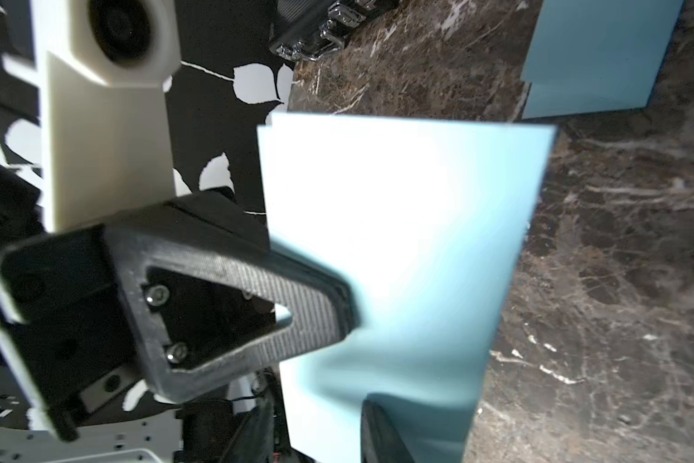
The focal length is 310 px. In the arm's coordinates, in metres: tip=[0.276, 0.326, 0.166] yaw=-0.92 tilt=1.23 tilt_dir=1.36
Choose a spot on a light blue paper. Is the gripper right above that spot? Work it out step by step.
Light blue paper: at (400, 226)
Going straight down, the gripper lands at: (335, 415)
Offset right in the image ≈ 0.048 m
Offset up in the image ≈ 0.041 m
Image right, in the arm's axes = (cos(yaw), sin(yaw)) = (cos(-0.92), sin(-0.92)) = (0.606, -0.796)
Image up, in the arm's axes = (-sin(yaw), cos(yaw)) = (0.796, 0.606)
Move = offset right × image right + offset up × image up = 0.048 × (0.606, -0.796) + 0.041 × (0.796, 0.606) = (0.062, -0.013) m
Goal = tip + move = (0.276, 0.326) + (0.062, -0.013) = (0.338, 0.313) m
Distance to move = √(0.062² + (-0.013)²) = 0.063 m
Lined up (within 0.02 m)? 0.063 ≥ 0.02, so no
